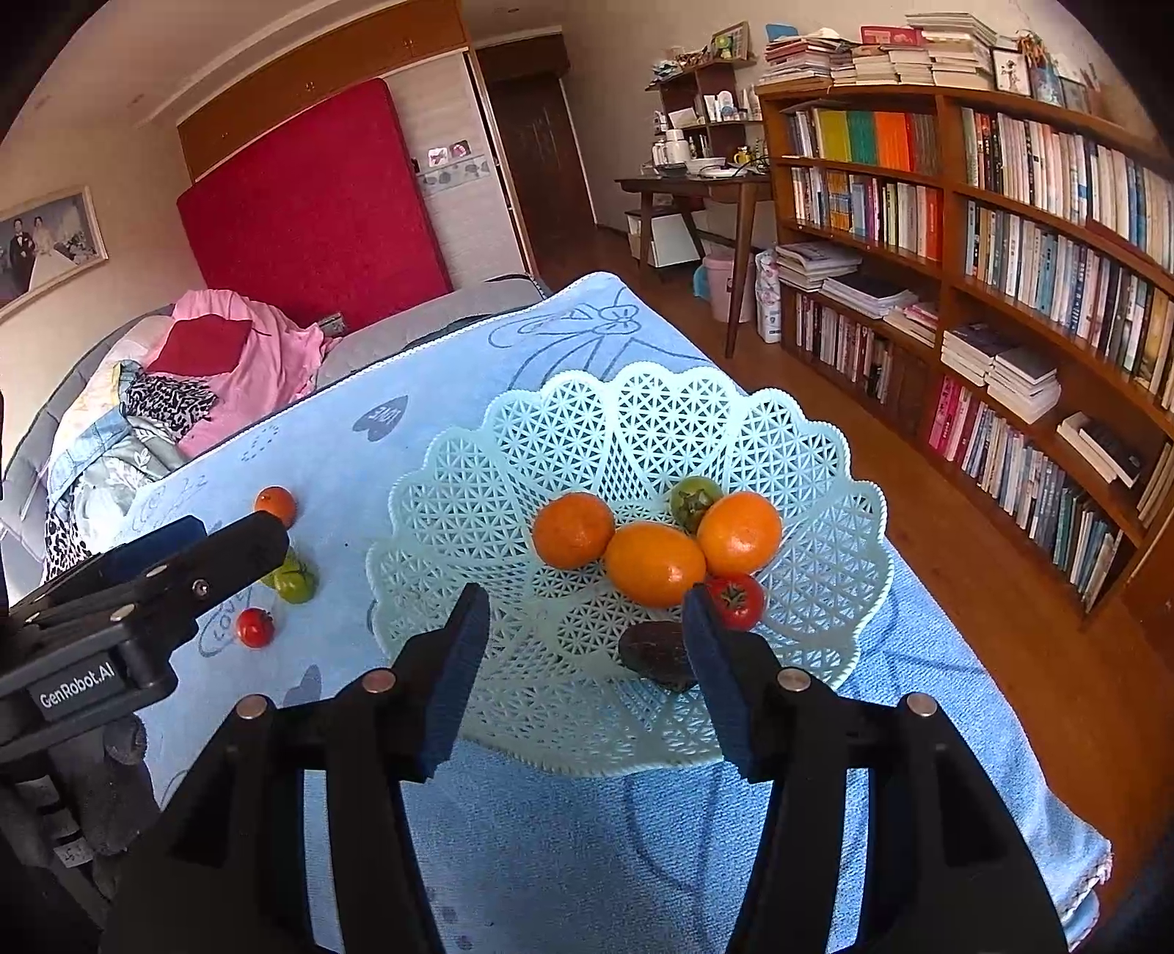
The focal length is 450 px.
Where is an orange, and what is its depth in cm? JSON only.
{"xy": [573, 529], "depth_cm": 19.9}
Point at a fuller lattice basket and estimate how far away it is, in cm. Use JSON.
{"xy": [630, 410], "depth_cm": 26.4}
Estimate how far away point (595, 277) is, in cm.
52.8
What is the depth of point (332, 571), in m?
0.27
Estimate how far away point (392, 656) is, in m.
0.14
